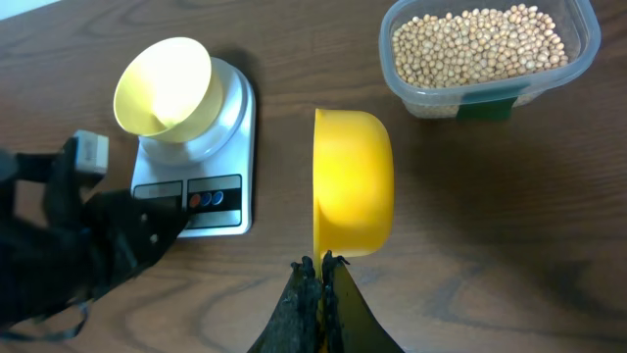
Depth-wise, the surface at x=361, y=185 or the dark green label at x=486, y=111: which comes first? The surface at x=361, y=185
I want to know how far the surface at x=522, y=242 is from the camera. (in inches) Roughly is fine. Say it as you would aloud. Ten inches
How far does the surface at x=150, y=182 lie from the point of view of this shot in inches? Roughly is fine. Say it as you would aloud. Fourteen inches
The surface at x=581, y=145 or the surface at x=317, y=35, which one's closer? The surface at x=581, y=145
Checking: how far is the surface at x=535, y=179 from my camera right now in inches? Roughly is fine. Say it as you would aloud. Eleven inches
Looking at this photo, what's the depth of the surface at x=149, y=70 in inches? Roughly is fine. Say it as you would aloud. Fourteen inches
